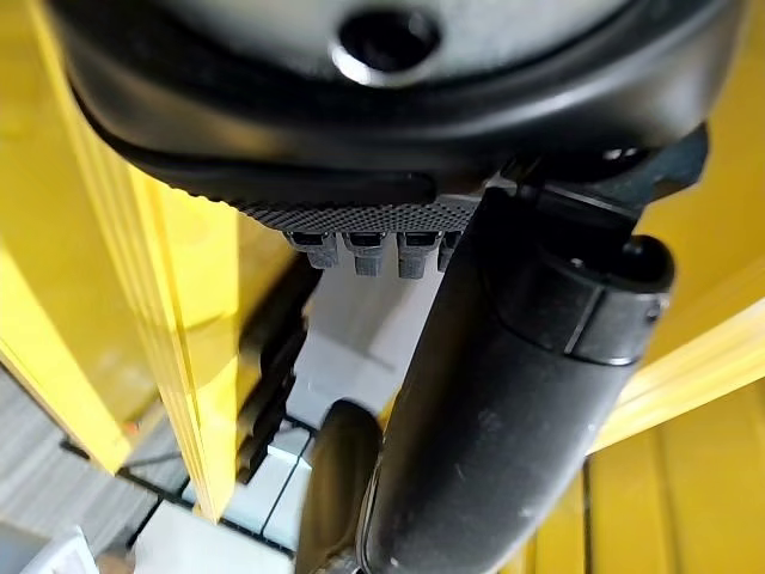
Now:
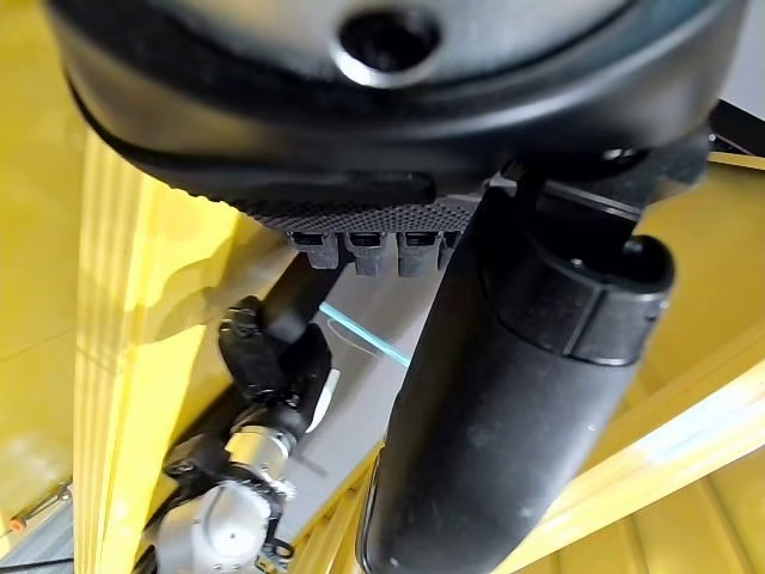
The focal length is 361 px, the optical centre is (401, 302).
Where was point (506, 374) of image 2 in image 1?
on the gripper
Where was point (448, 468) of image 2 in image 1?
on the gripper
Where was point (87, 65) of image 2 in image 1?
on the gripper
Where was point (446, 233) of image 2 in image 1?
on the gripper
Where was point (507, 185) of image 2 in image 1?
on the gripper
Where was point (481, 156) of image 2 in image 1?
on the gripper
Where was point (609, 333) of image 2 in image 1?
on the gripper
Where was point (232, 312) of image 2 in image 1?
hidden
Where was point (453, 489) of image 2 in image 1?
on the gripper
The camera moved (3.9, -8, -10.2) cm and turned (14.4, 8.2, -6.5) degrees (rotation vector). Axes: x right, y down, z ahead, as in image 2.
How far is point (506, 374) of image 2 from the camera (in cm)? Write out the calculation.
Match in image 1: it moves with the camera, so can't triangulate
Estimated depth ≈ 6.9 cm
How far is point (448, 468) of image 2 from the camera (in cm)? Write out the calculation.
Match in image 1: it moves with the camera, so can't triangulate
Estimated depth ≈ 8.0 cm
